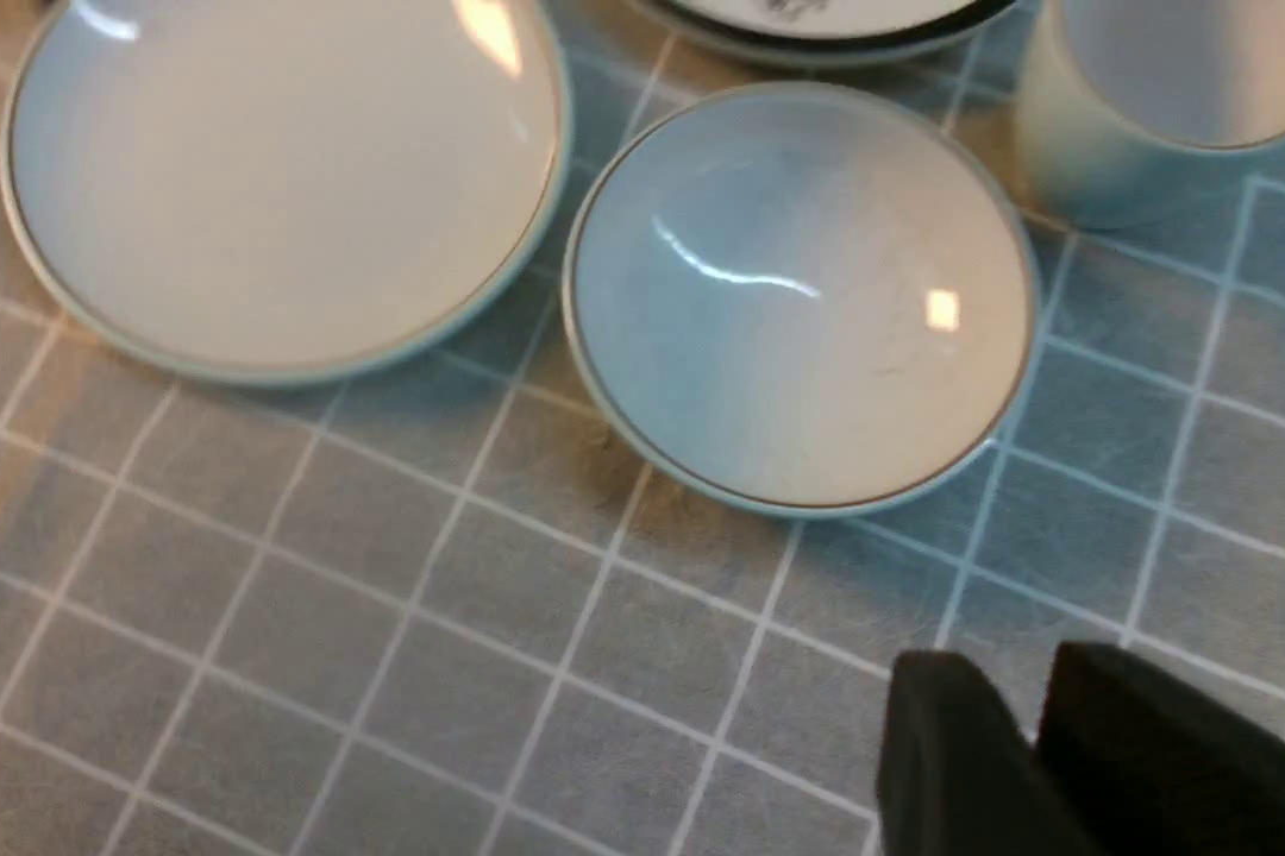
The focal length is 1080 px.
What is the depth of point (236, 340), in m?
0.33
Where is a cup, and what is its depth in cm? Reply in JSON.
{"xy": [1170, 85], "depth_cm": 29.7}
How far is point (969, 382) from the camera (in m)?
0.30
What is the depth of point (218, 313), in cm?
33.2
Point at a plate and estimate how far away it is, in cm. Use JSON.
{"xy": [287, 158], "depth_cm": 35.2}
